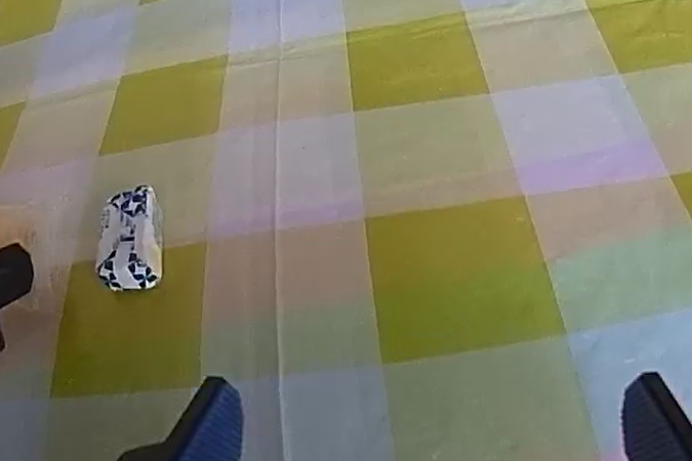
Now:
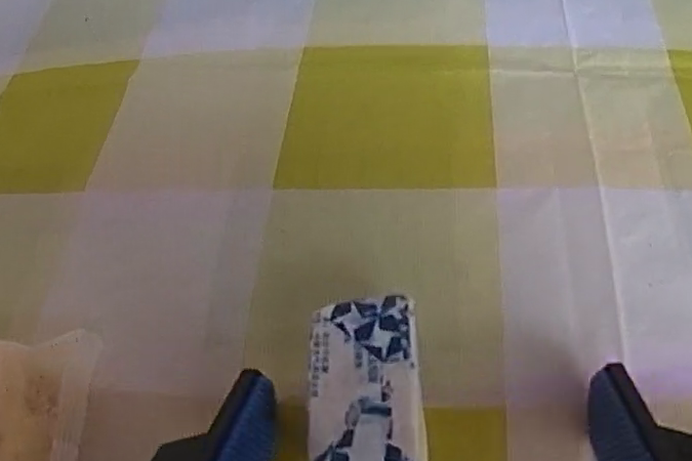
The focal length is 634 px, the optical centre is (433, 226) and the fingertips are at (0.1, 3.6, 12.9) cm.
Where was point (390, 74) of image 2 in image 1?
[168, 82]
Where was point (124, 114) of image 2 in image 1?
[18, 133]
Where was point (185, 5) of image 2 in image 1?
[53, 62]
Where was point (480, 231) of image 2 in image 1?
[205, 156]
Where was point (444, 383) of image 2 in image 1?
[178, 234]
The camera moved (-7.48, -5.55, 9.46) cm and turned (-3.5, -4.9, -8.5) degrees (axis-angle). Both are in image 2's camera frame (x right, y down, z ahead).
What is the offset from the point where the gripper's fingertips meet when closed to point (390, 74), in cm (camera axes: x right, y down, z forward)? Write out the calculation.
Same point in image 1: (168, 82)
Lens distortion: too large to triangulate
Depth by eye ≈ 18.0 cm
Right of the camera = (x - centre x) × depth / focal length = (390 - 433) × 18.0 / 634 = -1.2 cm
Down from the camera = (y - centre y) × depth / focal length = (74 - 226) × 18.0 / 634 = -4.3 cm
From the fingertips = (right, down, depth) - fingertips = (-1.2, -4.3, 18.0) - (0.1, 3.6, 12.9) = (-1.3, -7.9, 5.1) cm
If I closed now, would that point be between the fingertips? no
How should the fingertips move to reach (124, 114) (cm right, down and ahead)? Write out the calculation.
Same point in image 1: (18, 133)
Lens distortion: too large to triangulate
Depth by eye ≈ 17.6 cm
Right of the camera ≈ -9.5 cm
Down from the camera ≈ -3.5 cm
From the fingertips = (right, down, depth) - fingertips = (-9.5, -3.5, 17.6) - (0.1, 3.6, 12.9) = (-9.6, -7.1, 4.7) cm
If I closed now, would that point be between the fingertips? no
